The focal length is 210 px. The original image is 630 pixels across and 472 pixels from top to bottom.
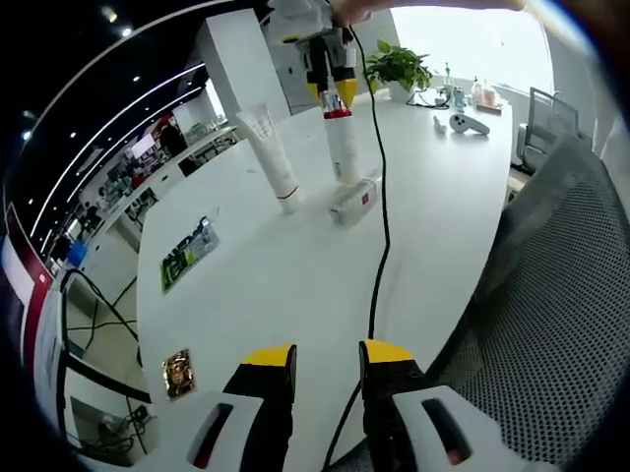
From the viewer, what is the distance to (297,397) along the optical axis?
6.13 inches

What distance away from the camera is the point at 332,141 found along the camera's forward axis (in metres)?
0.301

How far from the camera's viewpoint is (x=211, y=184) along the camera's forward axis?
1.980 ft

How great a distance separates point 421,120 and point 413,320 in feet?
2.287

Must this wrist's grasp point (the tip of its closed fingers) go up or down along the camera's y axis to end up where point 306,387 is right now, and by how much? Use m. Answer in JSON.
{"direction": "down", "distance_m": 0.078}

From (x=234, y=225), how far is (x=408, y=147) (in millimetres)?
427

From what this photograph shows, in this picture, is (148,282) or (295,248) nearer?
(295,248)

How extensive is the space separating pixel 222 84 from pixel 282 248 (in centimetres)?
294.0

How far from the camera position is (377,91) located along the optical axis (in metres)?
1.157

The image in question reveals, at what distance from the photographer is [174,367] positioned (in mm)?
194

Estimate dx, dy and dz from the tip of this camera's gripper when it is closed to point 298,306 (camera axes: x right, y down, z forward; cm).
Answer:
(-2.7, 1.3, 10.0)

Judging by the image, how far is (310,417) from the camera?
0.140m

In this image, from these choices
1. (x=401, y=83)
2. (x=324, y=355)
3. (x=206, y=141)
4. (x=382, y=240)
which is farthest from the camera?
(x=206, y=141)

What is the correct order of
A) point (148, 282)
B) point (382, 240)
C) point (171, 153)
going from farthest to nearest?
point (171, 153) → point (148, 282) → point (382, 240)

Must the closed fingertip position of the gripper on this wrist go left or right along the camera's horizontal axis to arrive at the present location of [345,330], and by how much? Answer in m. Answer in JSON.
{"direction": "right", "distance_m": 0.022}

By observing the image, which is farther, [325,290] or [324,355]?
[325,290]

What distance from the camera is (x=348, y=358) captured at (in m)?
0.172

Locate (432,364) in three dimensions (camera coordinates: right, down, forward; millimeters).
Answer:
(95, 102, 146)

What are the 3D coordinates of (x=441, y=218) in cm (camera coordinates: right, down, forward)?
(16.2, -4.2, 25.5)

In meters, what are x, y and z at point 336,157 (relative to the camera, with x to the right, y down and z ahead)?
(0.018, -0.149, 0.317)

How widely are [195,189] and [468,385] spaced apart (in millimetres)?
864

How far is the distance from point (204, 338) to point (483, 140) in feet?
2.516

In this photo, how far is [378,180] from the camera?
1.029ft

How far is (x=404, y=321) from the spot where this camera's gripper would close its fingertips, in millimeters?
100

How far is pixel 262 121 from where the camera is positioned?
0.245 m

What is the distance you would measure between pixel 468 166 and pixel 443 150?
0.285ft

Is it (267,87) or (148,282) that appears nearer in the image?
(148,282)
